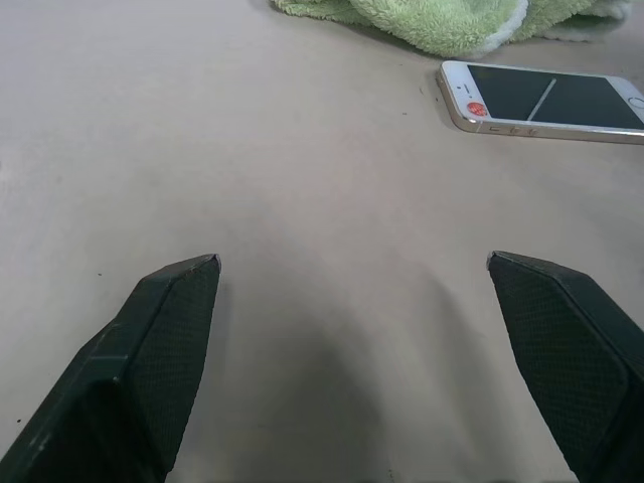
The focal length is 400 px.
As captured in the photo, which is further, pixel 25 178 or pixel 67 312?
pixel 25 178

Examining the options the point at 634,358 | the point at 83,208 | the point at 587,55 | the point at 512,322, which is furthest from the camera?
the point at 587,55

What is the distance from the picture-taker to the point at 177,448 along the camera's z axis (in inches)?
2.83

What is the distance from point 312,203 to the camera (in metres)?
0.14

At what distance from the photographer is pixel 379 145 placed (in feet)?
0.56

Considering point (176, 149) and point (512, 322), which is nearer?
point (512, 322)

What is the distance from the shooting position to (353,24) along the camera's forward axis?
241mm

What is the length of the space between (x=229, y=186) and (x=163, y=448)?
97 mm

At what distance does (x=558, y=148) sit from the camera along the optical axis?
18.2 centimetres

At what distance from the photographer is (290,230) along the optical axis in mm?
135

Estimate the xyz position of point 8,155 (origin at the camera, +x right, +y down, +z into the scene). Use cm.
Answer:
(-11.8, -3.3, 14.7)

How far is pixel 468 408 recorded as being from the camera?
10.2 centimetres

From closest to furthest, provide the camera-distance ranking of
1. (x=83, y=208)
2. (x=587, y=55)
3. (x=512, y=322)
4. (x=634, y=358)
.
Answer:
(x=634, y=358) → (x=512, y=322) → (x=83, y=208) → (x=587, y=55)

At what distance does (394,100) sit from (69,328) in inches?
6.49

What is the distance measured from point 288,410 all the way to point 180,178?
0.303 ft

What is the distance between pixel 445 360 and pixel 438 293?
0.02 m

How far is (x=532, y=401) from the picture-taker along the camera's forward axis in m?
0.10

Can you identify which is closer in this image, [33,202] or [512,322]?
[512,322]

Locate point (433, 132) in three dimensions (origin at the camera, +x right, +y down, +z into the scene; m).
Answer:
(0.050, -0.050, 0.180)

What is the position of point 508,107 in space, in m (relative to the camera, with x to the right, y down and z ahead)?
(0.090, -0.065, 0.190)

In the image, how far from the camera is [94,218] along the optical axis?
131 mm

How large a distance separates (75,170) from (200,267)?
0.299ft

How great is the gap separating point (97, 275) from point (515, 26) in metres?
0.26
